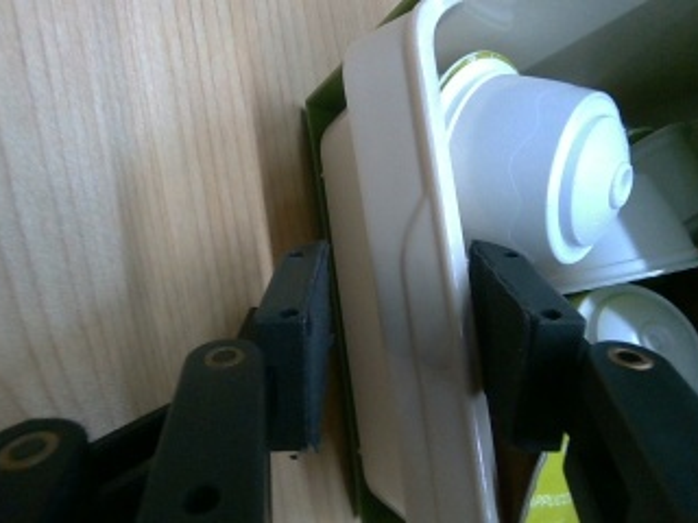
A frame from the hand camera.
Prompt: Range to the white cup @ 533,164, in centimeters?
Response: Approximately 10.1 centimeters.

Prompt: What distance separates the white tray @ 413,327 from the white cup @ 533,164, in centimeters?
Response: 4.5 centimeters

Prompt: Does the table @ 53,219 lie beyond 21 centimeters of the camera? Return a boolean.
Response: false

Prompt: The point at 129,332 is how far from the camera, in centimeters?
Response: It's 10.2 centimeters away.

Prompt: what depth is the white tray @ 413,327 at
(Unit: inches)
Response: Looks like 3.4 inches.

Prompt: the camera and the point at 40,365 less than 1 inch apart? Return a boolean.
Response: false

